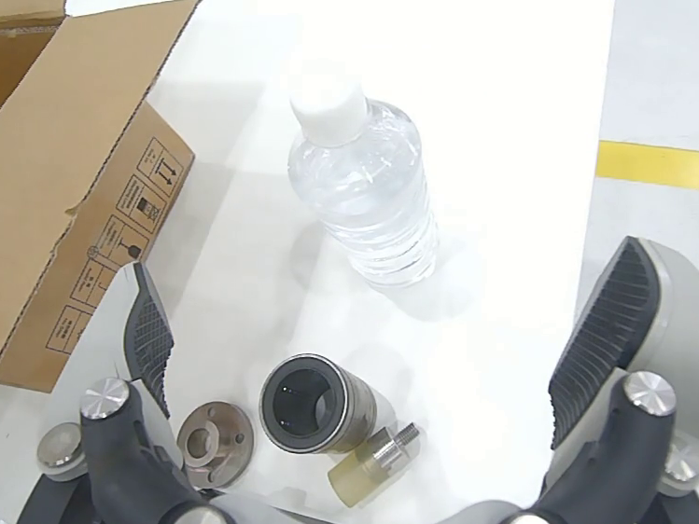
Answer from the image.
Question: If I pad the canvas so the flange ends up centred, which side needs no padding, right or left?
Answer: Right

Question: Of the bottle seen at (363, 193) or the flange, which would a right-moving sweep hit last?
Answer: The bottle

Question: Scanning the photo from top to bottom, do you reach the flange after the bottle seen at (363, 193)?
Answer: Yes

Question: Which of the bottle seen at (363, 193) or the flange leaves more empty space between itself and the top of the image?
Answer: The flange

